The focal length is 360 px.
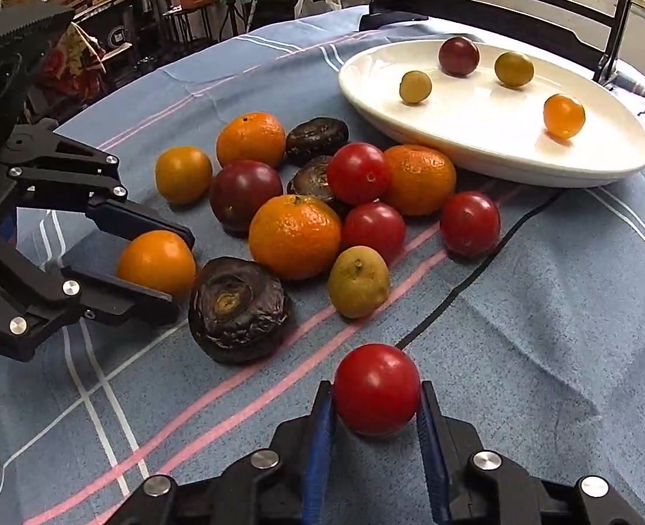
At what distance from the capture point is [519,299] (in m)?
0.144

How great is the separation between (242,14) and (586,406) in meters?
2.176

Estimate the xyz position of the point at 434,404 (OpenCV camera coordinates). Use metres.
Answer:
(0.032, 0.041, 0.096)

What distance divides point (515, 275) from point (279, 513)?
0.143 m

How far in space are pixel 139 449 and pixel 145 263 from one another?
0.079 m

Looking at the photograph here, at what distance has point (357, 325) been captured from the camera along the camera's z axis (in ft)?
0.492

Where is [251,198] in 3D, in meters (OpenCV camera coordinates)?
(-0.035, -0.032, 0.175)

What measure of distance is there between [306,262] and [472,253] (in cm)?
7.7

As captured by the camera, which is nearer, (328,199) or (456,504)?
(456,504)

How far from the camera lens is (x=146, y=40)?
3002mm

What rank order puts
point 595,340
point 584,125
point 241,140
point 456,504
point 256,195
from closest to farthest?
point 456,504 → point 595,340 → point 256,195 → point 241,140 → point 584,125

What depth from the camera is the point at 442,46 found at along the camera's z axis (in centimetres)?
29.7

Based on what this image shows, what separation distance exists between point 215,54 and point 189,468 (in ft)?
1.622

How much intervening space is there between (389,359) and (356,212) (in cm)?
7.5

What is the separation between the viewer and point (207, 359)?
5.76 inches

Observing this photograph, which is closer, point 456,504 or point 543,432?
point 456,504

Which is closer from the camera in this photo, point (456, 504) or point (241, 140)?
point (456, 504)

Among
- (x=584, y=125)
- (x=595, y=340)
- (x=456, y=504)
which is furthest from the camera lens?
(x=584, y=125)

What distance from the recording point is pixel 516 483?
0.058 m

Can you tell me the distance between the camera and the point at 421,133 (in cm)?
17.7

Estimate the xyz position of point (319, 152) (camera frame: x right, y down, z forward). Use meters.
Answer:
(-0.003, -0.068, 0.218)

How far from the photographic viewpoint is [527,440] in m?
0.106

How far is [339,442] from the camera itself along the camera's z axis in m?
0.118
